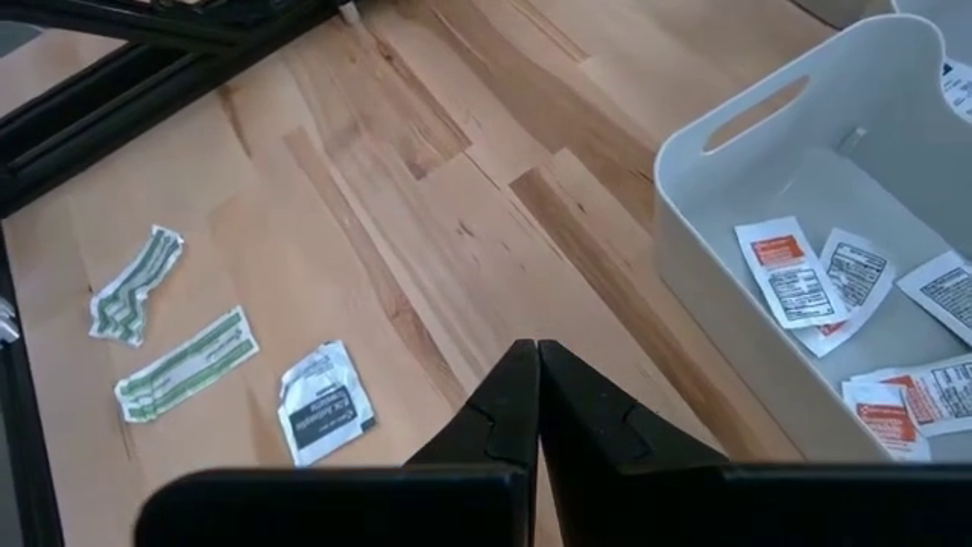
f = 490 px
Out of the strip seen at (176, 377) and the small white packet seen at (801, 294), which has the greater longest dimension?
the strip
